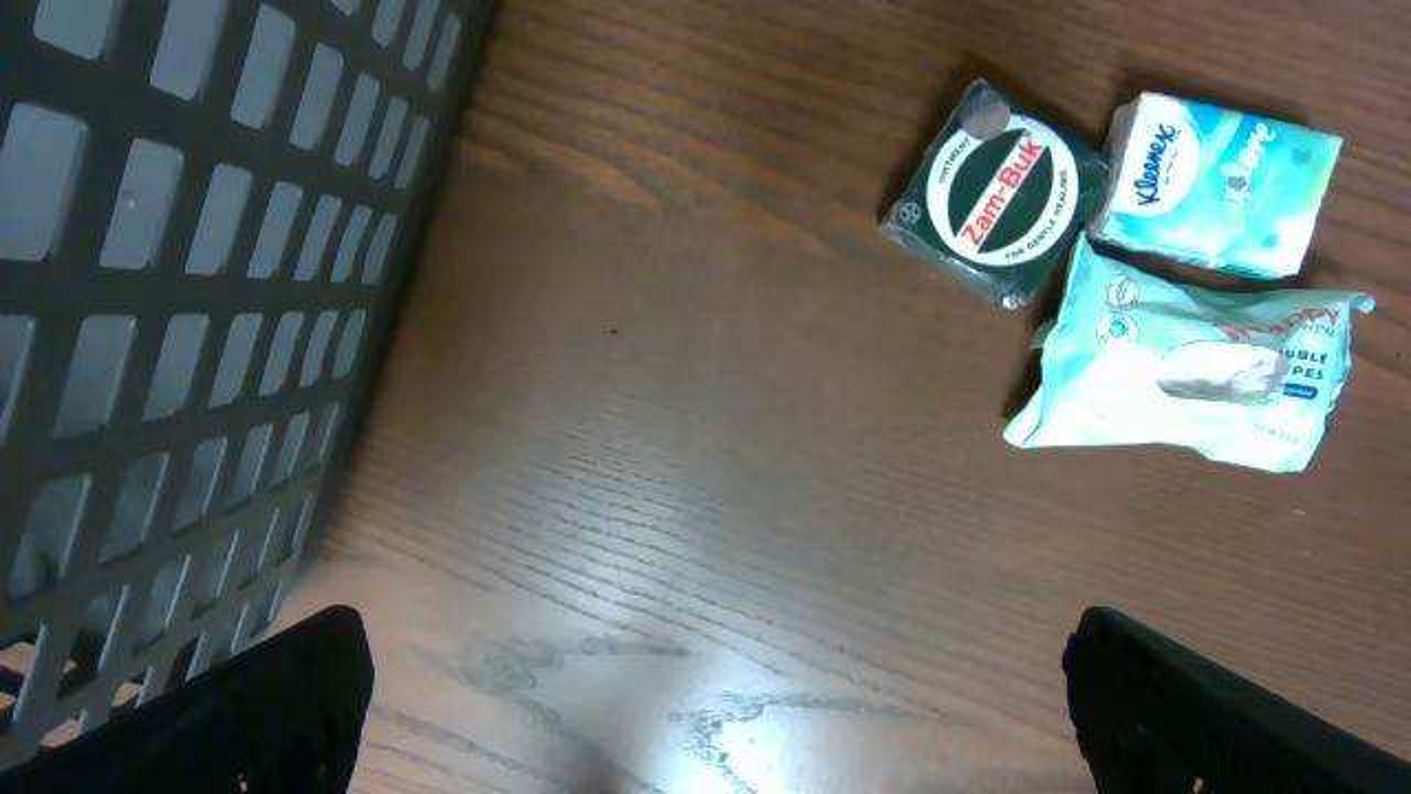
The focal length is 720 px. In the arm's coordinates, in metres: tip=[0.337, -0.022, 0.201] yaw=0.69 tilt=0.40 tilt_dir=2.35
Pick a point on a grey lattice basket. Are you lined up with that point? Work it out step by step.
Grey lattice basket: pixel (228, 124)
Spot straight below the gripper: (726, 448)
Error right in the picture ~ -0.108 m
Error up in the picture ~ 0.088 m
Picture right, in the arm's axes = (cos(yaw), sin(yaw)) = (cos(0.69), sin(0.69)) = (0.771, 0.637)
Picture up, in the arm's axes = (-sin(yaw), cos(yaw)) = (-0.637, 0.771)
Move = error right * picture right + error up * picture up = -0.108 * (0.771, 0.637) + 0.088 * (-0.637, 0.771) = (-0.139, -0.001) m
Target = tip + move = (0.337, -0.022) + (-0.139, -0.001) = (0.198, -0.023) m
Length of the move = sqrt((-0.139)**2 + (-0.001)**2) = 0.139 m
Lined up (within 0.02 m)? 0.139 >= 0.02, so no
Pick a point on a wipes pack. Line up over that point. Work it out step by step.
Wipes pack: pixel (1193, 367)
Spot straight below the gripper: (726, 448)
Error right in the picture ~ 0.170 m
Error up in the picture ~ 0.038 m
Picture right, in the arm's axes = (cos(yaw), sin(yaw)) = (cos(0.69), sin(0.69)) = (0.771, 0.637)
Picture up, in the arm's axes = (-sin(yaw), cos(yaw)) = (-0.637, 0.771)
Move = error right * picture right + error up * picture up = 0.170 * (0.771, 0.637) + 0.038 * (-0.637, 0.771) = (0.107, 0.138) m
Target = tip + move = (0.337, -0.022) + (0.107, 0.138) = (0.444, 0.116) m
Length of the move = sqrt(0.107**2 + 0.138**2) = 0.175 m
Already lined up (within 0.02 m)? 0.175 >= 0.02, so no
